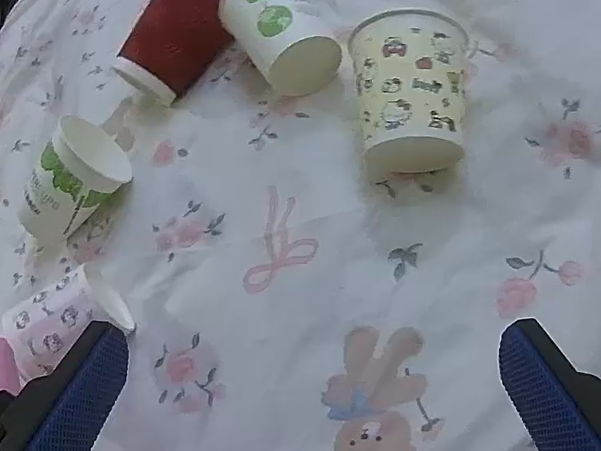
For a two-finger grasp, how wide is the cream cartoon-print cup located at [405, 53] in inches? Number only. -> 2.2
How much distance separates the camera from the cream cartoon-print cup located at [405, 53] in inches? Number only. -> 9.5
